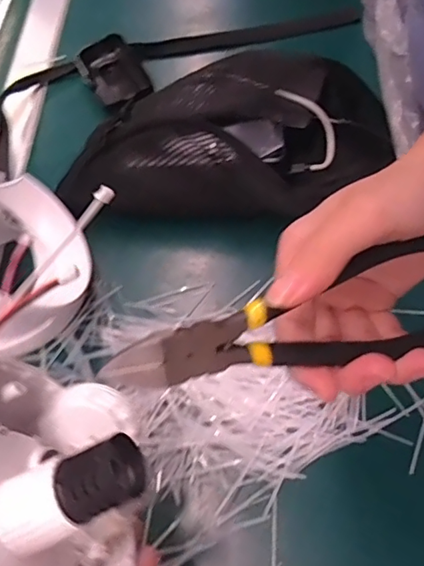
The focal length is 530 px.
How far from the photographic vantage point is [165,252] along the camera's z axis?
0.442 m

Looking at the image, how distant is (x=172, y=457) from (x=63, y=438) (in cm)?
9.8

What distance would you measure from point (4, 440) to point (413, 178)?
0.190m

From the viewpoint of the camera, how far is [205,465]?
0.323 meters

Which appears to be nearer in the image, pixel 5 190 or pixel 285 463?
pixel 285 463

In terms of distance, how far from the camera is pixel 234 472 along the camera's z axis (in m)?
0.319

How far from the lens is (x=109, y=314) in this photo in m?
0.389

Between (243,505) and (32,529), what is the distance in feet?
0.504

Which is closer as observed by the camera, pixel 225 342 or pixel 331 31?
pixel 225 342

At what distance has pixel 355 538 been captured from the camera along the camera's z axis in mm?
310

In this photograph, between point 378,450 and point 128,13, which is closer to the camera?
point 378,450

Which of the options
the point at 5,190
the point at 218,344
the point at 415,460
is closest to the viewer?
the point at 218,344

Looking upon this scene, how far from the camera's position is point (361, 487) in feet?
1.041

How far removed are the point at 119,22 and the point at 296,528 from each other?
699 millimetres

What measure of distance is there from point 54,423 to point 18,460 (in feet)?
0.108

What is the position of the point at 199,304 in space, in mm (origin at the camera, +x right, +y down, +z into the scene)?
(-9, 15, 389)

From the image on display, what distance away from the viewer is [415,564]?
0.984 feet

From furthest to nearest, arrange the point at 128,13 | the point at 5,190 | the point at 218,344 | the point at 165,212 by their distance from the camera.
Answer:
the point at 128,13
the point at 165,212
the point at 5,190
the point at 218,344

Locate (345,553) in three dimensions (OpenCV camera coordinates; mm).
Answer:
(78, 156, 309)

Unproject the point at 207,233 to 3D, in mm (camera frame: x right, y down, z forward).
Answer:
(-3, -41, 427)

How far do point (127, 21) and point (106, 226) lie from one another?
45.3 cm

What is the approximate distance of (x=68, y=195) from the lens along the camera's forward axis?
414 millimetres

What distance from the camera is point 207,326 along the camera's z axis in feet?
0.630
